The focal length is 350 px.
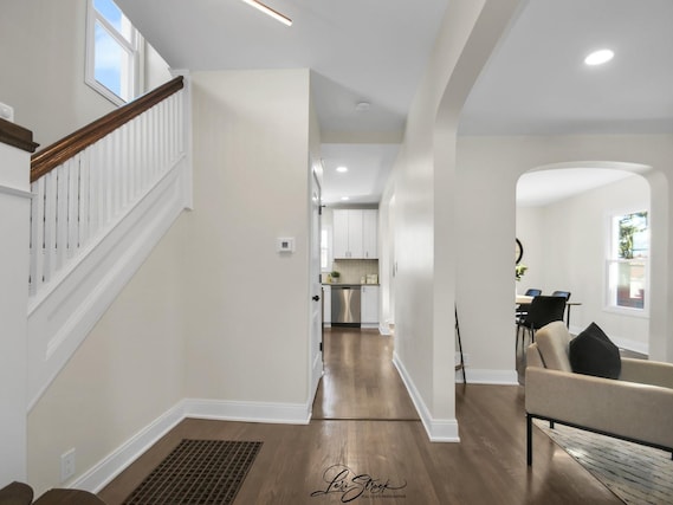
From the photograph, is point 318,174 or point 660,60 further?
point 318,174

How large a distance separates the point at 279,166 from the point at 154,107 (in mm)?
942

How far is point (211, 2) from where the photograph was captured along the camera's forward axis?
2.14 meters

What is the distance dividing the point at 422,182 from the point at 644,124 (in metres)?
2.65

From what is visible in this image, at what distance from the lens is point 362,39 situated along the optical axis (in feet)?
7.91

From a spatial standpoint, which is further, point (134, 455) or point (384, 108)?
point (384, 108)

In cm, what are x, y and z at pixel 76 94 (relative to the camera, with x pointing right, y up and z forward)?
(-216, 132, 292)

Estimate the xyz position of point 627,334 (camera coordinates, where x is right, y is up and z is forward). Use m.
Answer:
(4.80, -1.34, 5.67)

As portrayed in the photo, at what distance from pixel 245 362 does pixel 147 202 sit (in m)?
1.39

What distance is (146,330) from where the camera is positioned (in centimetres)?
231

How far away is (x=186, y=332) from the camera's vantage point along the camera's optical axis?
2.80m

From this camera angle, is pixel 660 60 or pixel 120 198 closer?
pixel 120 198

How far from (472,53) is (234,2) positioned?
57.2 inches

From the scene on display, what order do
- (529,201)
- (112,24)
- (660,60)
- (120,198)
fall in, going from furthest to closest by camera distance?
(529,201) → (112,24) → (660,60) → (120,198)

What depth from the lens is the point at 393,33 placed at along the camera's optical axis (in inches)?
92.4

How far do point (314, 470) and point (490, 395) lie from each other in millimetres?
2094

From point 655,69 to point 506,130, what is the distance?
1.26m

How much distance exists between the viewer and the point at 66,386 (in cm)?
169

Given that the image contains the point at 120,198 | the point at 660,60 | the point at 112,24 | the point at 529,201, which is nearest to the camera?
the point at 120,198

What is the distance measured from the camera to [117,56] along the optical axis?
3.51m

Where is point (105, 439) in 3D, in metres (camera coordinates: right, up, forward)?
(-1.28, -1.04, 1.95)

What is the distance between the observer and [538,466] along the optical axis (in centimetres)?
213

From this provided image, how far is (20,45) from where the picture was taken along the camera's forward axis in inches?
95.5
